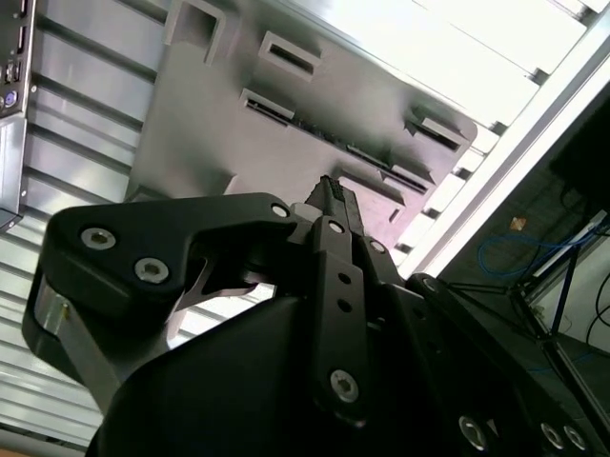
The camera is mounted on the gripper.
Of the spot at x=466, y=295 and the spot at x=297, y=304, the camera is closer to the spot at x=297, y=304.
Of the spot at x=204, y=317 and the spot at x=552, y=252, the camera is closer to the spot at x=204, y=317.
Of the spot at x=548, y=263 and the spot at x=296, y=191, the camera is closer to the spot at x=296, y=191.
From the look of it, the spot at x=243, y=136 is 27 centimeters from the camera.
